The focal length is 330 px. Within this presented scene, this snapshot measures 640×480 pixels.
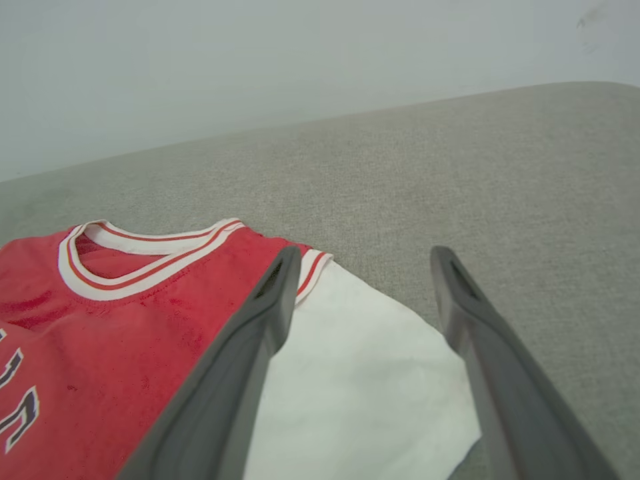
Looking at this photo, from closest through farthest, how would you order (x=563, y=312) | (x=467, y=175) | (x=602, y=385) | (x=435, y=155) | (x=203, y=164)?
(x=602, y=385) < (x=563, y=312) < (x=467, y=175) < (x=435, y=155) < (x=203, y=164)

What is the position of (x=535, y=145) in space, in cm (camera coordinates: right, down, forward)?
(18.8, -8.4, 26.1)

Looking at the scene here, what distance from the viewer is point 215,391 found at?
65mm

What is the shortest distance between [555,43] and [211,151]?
53.6 centimetres

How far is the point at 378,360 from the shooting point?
169mm

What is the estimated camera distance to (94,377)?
0.569ft

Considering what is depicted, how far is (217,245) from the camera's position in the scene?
0.806 feet

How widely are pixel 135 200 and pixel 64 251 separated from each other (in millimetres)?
87

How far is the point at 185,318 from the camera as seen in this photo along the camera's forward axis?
0.670 feet

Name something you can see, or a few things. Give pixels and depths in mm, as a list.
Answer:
- pale wall [270, 67]: 535 mm

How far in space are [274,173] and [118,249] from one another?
14.4 centimetres

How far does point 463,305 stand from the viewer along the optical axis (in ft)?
0.259

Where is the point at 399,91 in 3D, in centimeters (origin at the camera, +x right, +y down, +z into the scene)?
(13.4, -25.3, 53.7)

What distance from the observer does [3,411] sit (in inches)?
6.59

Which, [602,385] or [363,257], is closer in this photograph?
[602,385]

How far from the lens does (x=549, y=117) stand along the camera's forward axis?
29.2 cm

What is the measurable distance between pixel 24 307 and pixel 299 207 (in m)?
0.214

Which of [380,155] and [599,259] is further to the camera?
[380,155]
